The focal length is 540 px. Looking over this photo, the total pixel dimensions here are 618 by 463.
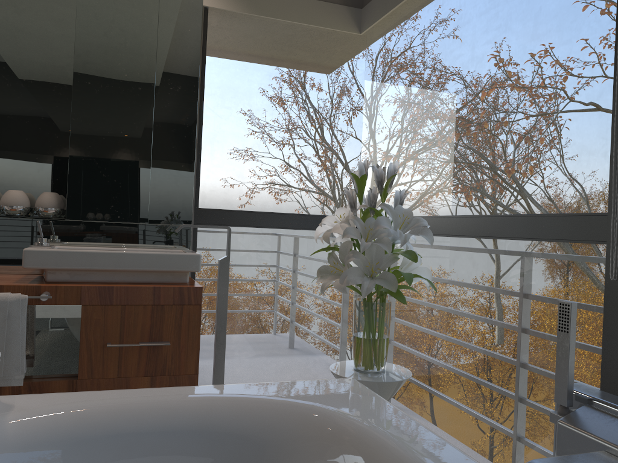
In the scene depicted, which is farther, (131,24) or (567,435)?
(131,24)

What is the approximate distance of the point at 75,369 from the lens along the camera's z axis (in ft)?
7.60

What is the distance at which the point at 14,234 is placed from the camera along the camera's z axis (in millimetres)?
2604

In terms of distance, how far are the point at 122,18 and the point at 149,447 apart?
2197 mm

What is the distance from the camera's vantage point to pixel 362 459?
4.12ft

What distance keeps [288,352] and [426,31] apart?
17.0ft

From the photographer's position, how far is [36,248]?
2.28 metres

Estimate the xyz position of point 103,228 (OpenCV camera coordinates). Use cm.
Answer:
(-105, 1, 274)

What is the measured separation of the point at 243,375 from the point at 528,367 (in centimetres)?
405

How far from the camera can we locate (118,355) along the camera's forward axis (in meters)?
2.33

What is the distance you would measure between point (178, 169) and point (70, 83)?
75 centimetres

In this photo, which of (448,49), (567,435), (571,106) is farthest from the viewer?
(448,49)

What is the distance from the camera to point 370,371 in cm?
194

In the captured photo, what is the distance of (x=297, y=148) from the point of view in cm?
588

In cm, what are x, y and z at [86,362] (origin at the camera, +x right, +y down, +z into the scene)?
(-95, 58, 228)

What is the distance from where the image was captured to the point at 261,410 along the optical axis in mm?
1478

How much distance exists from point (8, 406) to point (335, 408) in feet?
2.78

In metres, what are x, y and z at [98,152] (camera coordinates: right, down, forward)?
(-1.07, -0.37, 2.71)

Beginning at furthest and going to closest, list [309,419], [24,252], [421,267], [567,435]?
[24,252] → [421,267] → [309,419] → [567,435]

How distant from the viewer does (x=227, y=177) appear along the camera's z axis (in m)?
5.45

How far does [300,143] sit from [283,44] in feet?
12.1

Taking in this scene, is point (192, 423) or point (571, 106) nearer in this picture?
point (192, 423)
